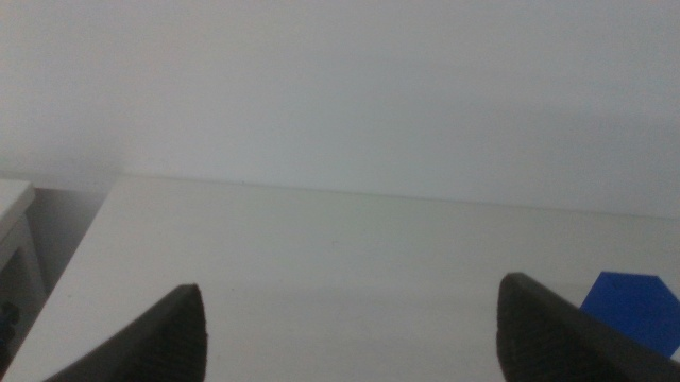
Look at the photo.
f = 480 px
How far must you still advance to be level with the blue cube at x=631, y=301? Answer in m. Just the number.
0.206
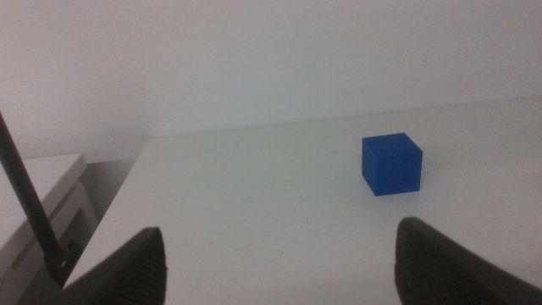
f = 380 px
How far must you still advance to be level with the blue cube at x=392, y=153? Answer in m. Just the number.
0.291
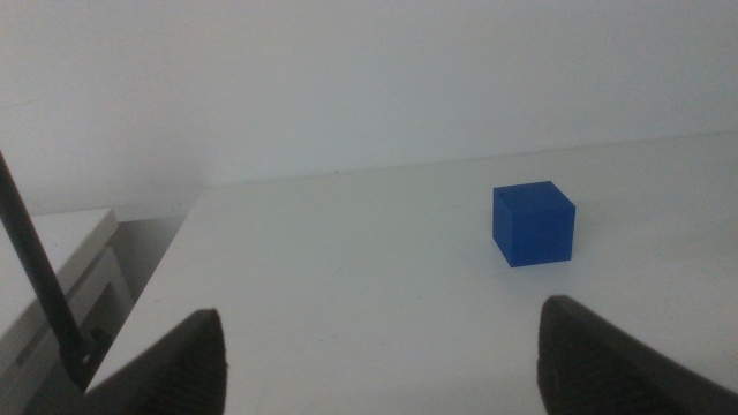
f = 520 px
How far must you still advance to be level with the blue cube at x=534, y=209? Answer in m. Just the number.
0.290
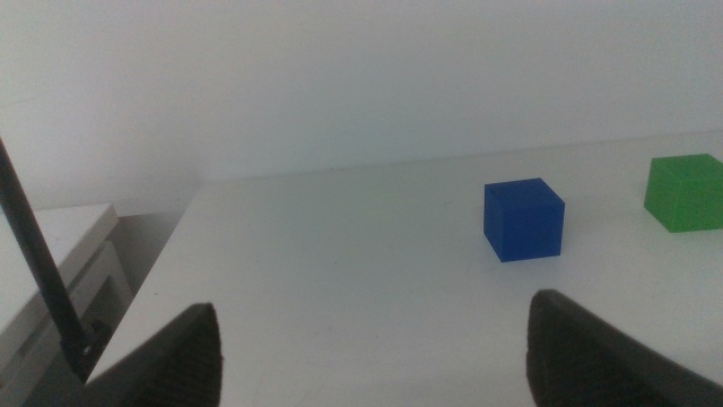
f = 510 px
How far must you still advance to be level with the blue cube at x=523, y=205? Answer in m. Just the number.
0.292
